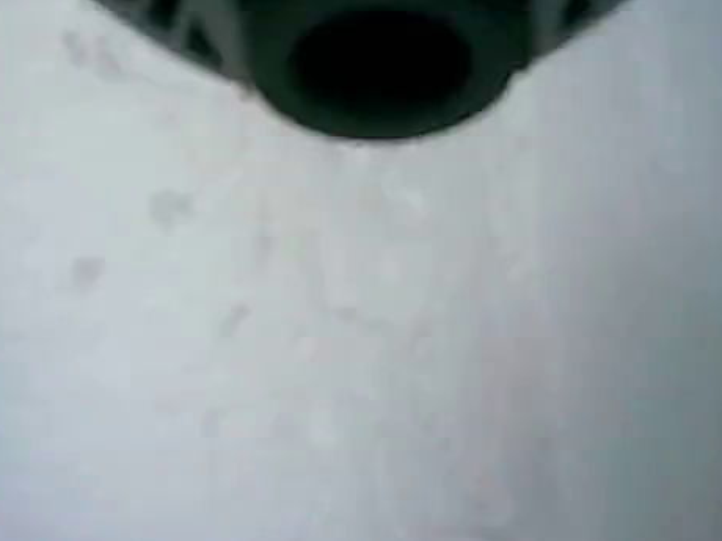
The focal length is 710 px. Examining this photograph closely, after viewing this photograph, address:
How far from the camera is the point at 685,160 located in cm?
20.3

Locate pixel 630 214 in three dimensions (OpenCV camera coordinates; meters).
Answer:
(0.076, -0.016, 0.205)

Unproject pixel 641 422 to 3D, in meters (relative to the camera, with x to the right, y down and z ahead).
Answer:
(0.083, 0.046, 0.216)

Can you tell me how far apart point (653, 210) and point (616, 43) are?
0.155ft

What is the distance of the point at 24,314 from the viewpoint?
20.6cm

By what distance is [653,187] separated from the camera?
0.20m

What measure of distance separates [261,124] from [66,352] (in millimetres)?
89

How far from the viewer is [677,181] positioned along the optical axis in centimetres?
20.4

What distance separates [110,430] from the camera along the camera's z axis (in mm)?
212

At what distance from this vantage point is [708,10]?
197 millimetres

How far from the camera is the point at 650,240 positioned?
20.7 centimetres

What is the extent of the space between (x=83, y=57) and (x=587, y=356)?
0.549ft

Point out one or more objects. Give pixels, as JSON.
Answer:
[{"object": "sleeve", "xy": [377, 66]}]

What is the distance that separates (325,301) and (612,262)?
83 millimetres

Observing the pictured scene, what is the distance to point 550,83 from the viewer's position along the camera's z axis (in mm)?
199
